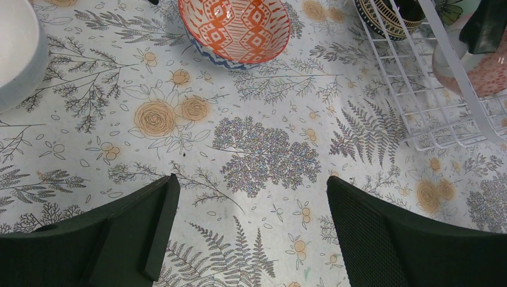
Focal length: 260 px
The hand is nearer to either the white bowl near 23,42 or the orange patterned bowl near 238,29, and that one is the white bowl.
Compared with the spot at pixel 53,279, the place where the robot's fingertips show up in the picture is higher.
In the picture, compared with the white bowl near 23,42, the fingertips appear lower.
